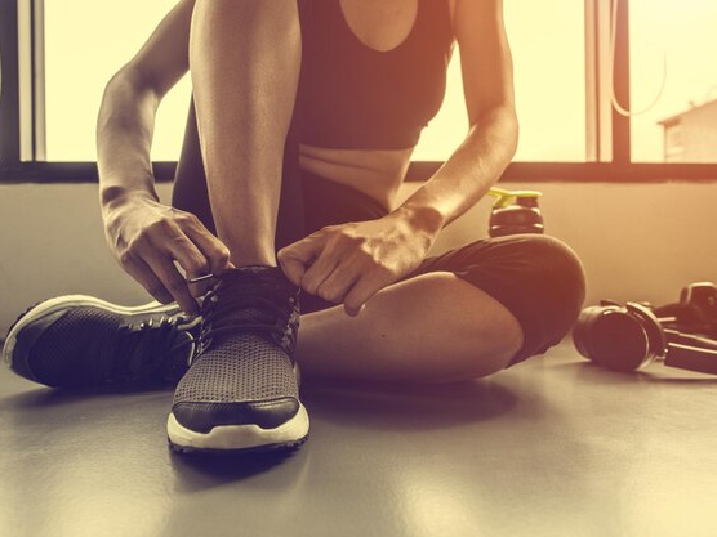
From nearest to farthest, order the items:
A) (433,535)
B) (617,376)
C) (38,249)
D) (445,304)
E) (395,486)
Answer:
(433,535) < (395,486) < (445,304) < (617,376) < (38,249)

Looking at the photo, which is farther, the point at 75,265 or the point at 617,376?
the point at 75,265

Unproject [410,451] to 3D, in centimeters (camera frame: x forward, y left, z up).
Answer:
(67, -5, -18)

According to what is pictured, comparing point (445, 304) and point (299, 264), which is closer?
point (299, 264)

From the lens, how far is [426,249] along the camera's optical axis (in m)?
0.77

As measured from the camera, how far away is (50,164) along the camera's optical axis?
173 centimetres

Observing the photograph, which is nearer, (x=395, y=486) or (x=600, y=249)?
(x=395, y=486)

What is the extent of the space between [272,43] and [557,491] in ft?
1.88

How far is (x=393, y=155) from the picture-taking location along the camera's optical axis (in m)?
1.11

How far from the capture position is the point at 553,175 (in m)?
1.86

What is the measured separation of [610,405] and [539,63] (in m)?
1.30

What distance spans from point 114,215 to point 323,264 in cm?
26

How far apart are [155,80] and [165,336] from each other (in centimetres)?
39

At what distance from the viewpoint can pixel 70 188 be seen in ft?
5.51

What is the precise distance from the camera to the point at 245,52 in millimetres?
756

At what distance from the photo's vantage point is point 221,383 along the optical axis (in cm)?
64

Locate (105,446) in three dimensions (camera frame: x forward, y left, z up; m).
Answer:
(0.71, 0.27, -0.19)

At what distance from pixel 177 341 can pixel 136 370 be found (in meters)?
0.09

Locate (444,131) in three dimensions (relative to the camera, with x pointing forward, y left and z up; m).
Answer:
(1.85, -0.24, 0.38)

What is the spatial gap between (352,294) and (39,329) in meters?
0.51

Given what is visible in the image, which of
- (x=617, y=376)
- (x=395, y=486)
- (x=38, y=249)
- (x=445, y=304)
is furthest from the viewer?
(x=38, y=249)

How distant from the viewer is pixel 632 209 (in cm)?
185

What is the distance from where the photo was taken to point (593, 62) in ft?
6.39
